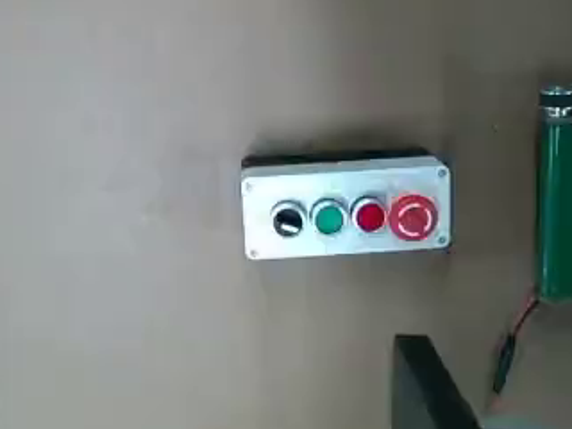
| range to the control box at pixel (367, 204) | 559 mm |
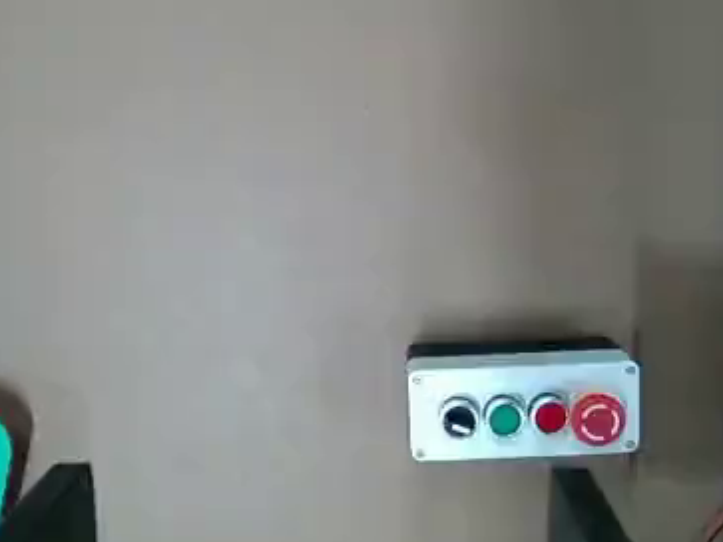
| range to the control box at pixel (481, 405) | 571 mm |
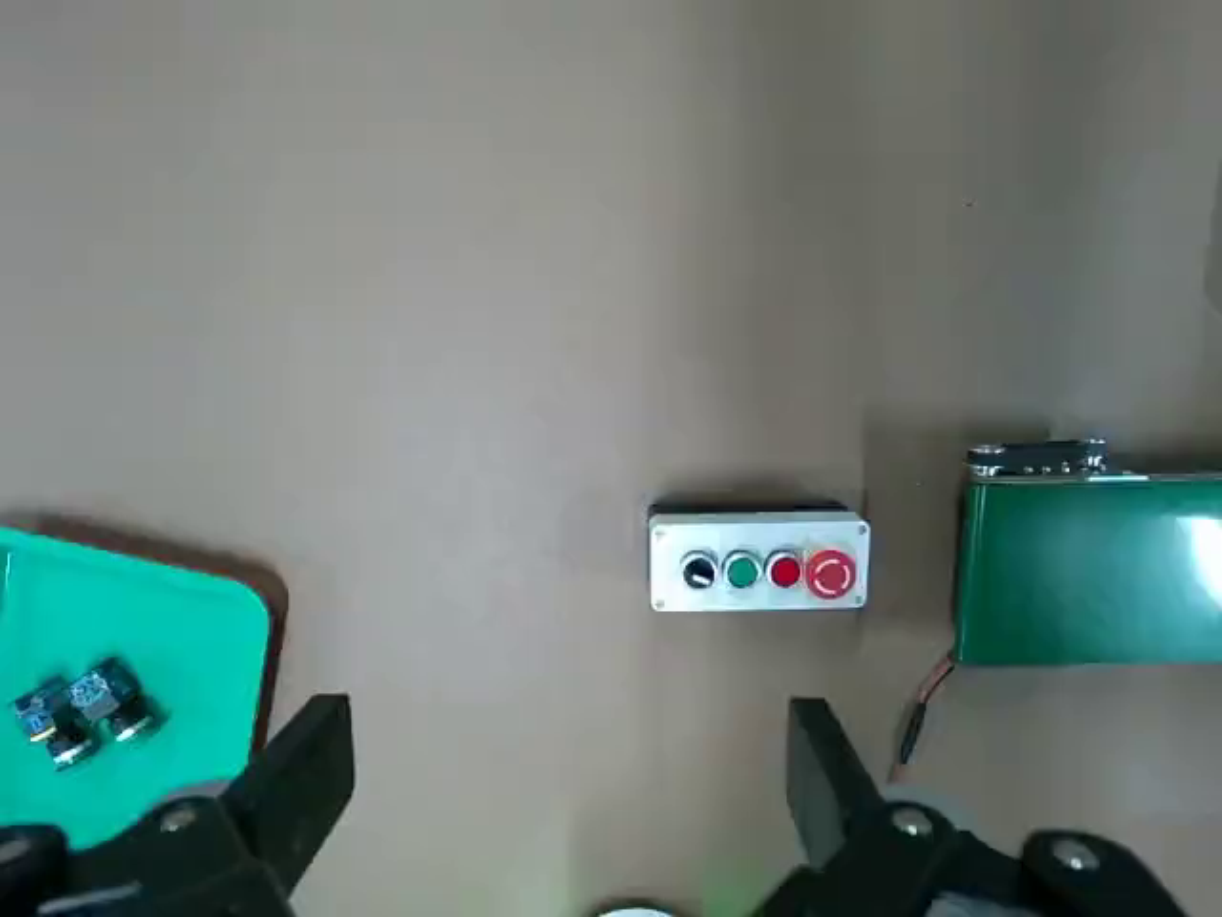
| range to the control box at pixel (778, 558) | 568 mm |
